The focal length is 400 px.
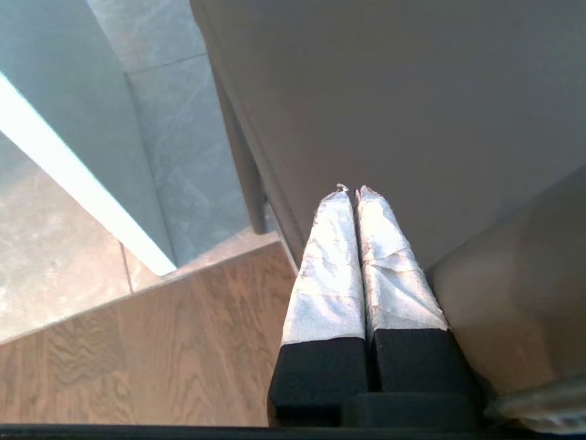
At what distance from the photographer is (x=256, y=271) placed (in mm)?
860

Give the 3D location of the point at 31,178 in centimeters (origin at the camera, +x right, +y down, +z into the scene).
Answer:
(-61.0, -9.8, 96.6)

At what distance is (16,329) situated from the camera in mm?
816

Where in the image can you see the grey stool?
(445, 110)

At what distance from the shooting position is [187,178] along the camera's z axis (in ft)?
3.129

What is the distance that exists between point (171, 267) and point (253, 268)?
0.556 ft

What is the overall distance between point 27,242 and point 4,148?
0.277m

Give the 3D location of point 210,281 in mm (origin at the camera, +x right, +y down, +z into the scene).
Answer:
(-172, 130, 852)

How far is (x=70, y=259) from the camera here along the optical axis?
2.875ft

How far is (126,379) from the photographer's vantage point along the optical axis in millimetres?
776

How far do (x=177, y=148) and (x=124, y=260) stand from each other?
29.8cm

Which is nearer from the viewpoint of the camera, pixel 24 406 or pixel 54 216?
pixel 24 406

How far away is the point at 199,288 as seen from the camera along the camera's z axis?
846 millimetres

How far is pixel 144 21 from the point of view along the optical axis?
1.155 meters

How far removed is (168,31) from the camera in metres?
1.143

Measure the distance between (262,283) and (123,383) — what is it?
1.064ft
